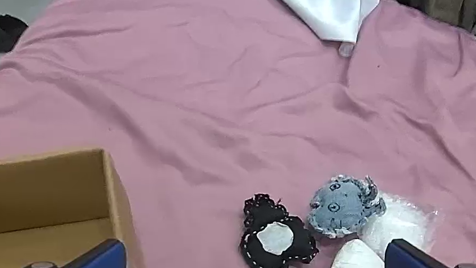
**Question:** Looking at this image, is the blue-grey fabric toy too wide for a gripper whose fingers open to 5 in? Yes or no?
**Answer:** no

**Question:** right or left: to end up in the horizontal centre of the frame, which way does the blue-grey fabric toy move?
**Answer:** left

